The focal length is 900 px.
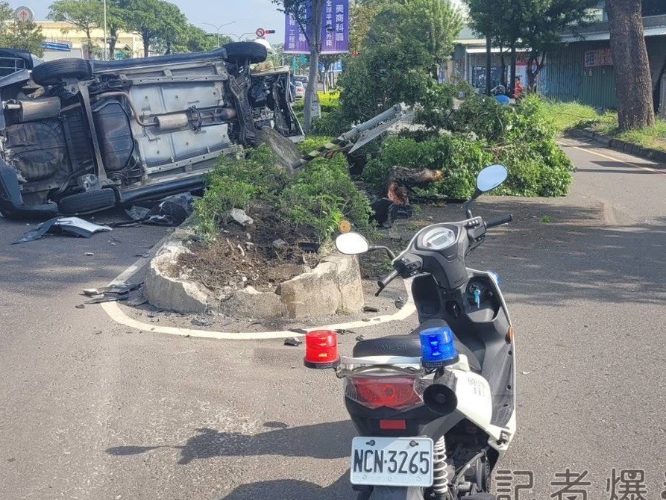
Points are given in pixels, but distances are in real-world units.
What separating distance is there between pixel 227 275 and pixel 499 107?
797 centimetres

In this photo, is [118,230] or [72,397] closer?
[72,397]

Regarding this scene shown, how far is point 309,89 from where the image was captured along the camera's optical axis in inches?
1083

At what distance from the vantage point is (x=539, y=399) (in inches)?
213

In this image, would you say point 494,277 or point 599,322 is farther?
point 599,322

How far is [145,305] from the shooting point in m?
7.47

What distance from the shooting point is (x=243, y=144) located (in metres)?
13.3

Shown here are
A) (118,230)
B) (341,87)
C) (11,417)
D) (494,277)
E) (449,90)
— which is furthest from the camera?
(341,87)

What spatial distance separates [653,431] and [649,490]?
71 centimetres

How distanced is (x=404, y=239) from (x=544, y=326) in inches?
124

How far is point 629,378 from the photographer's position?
5.78m

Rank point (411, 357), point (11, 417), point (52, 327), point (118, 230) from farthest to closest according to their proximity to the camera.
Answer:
point (118, 230)
point (52, 327)
point (11, 417)
point (411, 357)

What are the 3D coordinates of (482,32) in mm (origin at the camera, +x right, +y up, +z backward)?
(6833, 9911, -41042)

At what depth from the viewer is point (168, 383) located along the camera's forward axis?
223 inches

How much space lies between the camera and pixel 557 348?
6.44 meters

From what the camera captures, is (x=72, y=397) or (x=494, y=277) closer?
(x=494, y=277)

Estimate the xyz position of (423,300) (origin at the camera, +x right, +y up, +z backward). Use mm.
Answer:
(420, -232, -4162)

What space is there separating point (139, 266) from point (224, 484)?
507 cm

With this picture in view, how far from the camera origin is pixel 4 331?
681 centimetres

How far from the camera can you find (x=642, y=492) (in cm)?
424

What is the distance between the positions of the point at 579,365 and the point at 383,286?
9.19ft

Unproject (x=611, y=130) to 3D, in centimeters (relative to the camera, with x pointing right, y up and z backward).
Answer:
(847, 361, -2739)

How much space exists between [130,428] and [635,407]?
9.49ft
